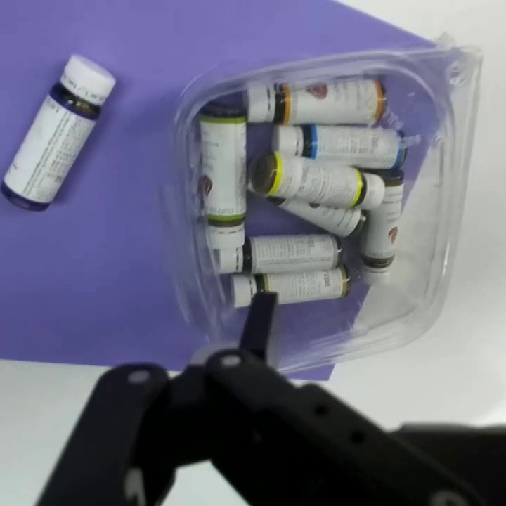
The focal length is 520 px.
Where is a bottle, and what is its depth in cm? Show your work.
Location: (69, 113)
Edge pixels: (18, 206), (96, 64)
Size in the image = sqrt((96 - 18)^2 + (206 - 64)^2) = 162 px
True size ≈ 8.1 cm
Depth = focal length * true size / size in the image = 520 * 8.1 / 162 = 26.0 cm
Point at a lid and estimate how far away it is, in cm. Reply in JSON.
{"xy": [87, 79], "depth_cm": 24.3}
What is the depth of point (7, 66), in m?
0.249
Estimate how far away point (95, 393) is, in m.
0.102
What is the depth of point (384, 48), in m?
0.298
